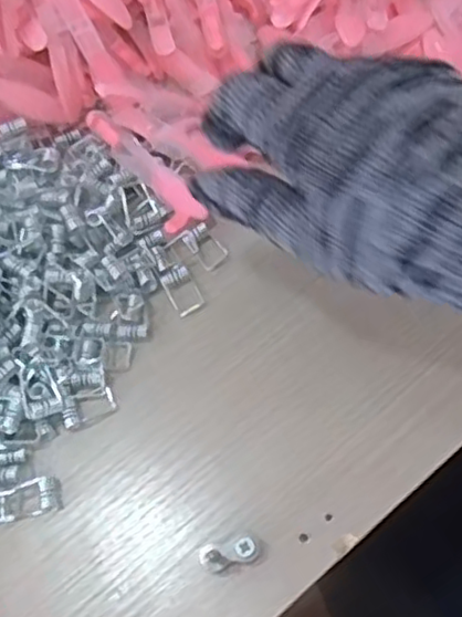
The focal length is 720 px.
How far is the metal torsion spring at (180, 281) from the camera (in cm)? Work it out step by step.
Edge pixels: (169, 266), (193, 312)
True span ≈ 2.4 cm
Span in pixels = sqrt((193 - 169)^2 + (312 - 266)^2) = 52 px
Distance from the camera = focal length * true span / span in pixels = 720 * 2.4 / 52 = 33.2 cm
